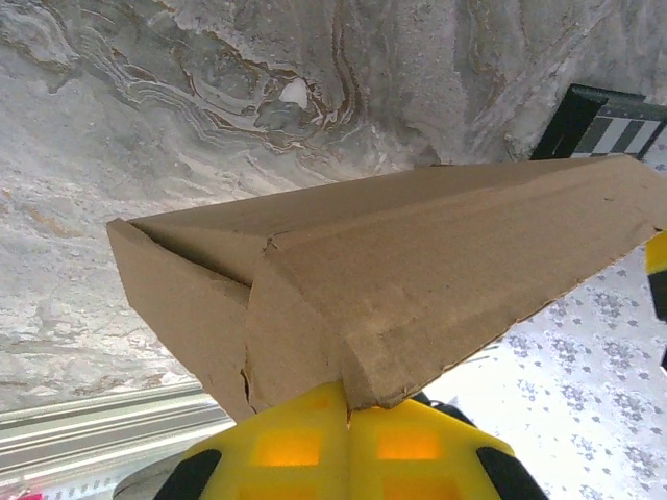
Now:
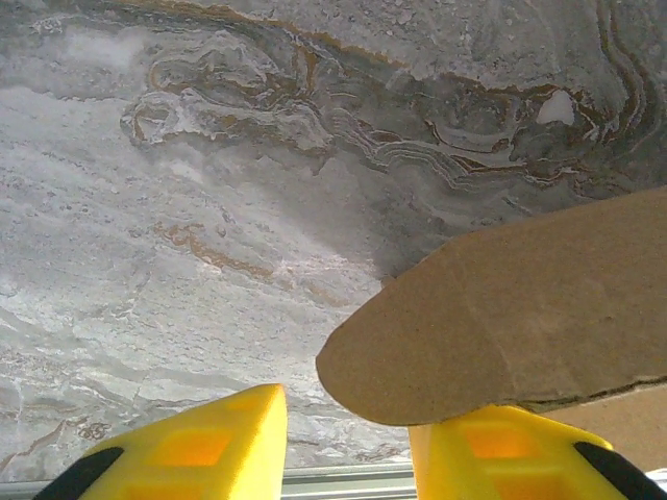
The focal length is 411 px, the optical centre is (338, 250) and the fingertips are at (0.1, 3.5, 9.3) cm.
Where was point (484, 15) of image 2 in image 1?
out of view
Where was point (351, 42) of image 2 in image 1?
out of view
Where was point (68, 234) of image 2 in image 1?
out of view
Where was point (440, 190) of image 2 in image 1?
[190, 138]
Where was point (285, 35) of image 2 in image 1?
out of view
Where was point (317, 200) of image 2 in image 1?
[51, 120]
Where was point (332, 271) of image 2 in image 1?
[64, 200]
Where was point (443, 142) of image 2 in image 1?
[198, 94]
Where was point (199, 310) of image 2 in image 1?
out of view
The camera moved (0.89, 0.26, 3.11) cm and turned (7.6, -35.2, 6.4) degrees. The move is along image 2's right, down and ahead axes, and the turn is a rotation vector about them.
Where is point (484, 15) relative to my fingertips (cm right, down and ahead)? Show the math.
Same point in image 1: out of view, so can't triangulate
Depth ~ 19.4 cm
Right of the camera ~ 7.0 cm
Down from the camera ~ -11.3 cm
From the fingertips = (right, down, depth) - fingertips = (7.0, -11.3, 19.4) - (0.1, 3.5, 9.3) = (6.9, -14.8, 10.1) cm
Would the fingertips close on that exact spot? no
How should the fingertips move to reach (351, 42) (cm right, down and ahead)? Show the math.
Same point in image 1: out of view, so can't triangulate
Depth ~ 19.4 cm
Right of the camera = (x - centre x) * depth / focal length = (351 - 338) * 19.4 / 411 = 0.6 cm
Down from the camera = (y - centre y) * depth / focal length = (42 - 250) * 19.4 / 411 = -9.8 cm
From the fingertips = (right, down, depth) - fingertips = (0.6, -9.8, 19.4) - (0.1, 3.5, 9.3) = (0.5, -13.3, 10.1) cm
Would the fingertips close on that exact spot? no
